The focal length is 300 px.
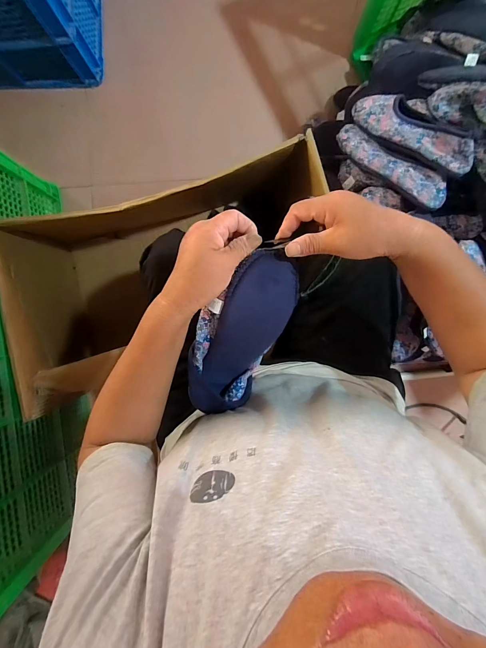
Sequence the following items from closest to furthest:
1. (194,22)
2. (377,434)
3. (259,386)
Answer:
(377,434), (259,386), (194,22)

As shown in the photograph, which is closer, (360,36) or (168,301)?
(168,301)

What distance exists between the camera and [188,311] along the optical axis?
0.322 metres

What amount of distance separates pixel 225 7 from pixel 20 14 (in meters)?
0.559

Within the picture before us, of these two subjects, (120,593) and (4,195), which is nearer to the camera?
(120,593)

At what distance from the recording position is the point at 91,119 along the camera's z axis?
96.7cm

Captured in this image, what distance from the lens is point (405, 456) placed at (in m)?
0.274

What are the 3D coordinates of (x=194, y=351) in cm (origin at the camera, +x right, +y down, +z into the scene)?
(-6.6, 3.7, 40.3)

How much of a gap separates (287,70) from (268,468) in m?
1.116

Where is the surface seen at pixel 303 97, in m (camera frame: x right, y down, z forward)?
(0.182, -0.686, 0.910)

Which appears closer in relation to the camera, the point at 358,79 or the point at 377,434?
the point at 377,434

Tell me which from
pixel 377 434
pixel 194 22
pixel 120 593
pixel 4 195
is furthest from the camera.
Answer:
pixel 194 22

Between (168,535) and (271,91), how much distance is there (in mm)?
1129

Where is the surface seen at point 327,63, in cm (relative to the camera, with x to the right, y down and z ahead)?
(25.0, -77.6, 89.5)

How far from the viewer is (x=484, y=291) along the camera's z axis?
0.301 meters

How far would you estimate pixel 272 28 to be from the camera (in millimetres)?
910

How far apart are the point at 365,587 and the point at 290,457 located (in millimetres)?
183

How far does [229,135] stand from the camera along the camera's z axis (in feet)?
3.235

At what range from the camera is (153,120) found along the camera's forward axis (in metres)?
0.969

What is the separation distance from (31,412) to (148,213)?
61.7 centimetres

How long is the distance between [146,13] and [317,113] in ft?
2.011

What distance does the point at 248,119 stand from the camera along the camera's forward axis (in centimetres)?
96.2

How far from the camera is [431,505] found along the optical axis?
8.87 inches
